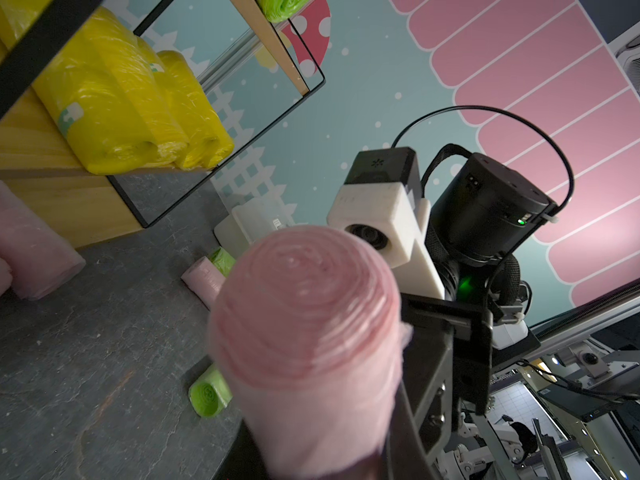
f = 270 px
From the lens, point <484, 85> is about 63 cm away.
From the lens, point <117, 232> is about 39 cm away.
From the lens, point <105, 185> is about 41 cm away.
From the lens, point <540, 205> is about 17 cm away.
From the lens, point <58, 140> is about 19 cm away.
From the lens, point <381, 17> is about 67 cm away.
